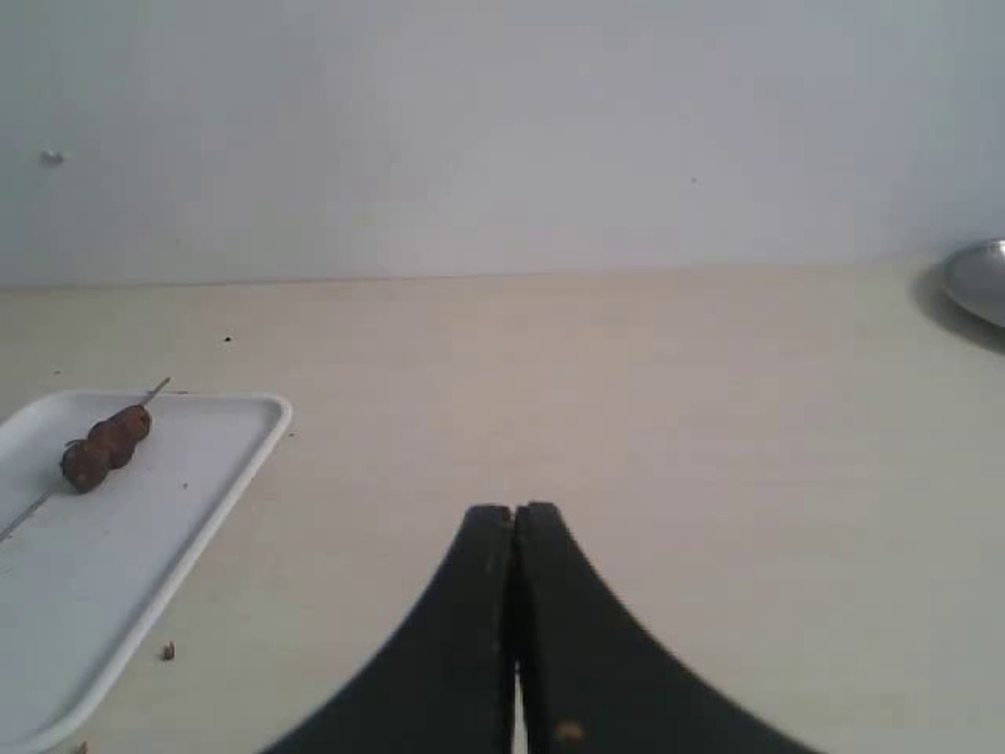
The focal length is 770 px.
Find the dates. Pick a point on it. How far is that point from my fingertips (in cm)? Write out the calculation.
Where the fingertips would meet: at (509, 564), depth ~ 12.0 cm
Dates: at (105, 445), depth ~ 45.9 cm
Forward = object depth - fingertip depth = 45.9 - 12.0 = 33.9 cm
Right of the fingertips ~ -23.3 cm
Down from the fingertips ~ 2.4 cm
Distance = sqrt(forward**2 + right**2 + down**2) = sqrt(33.9**2 + (-23.3)**2 + 2.4**2) = 41.2 cm
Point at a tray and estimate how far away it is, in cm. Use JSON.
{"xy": [187, 505], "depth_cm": 43.9}
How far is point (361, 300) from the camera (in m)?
0.666
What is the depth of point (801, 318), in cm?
57.5
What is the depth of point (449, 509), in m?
0.420
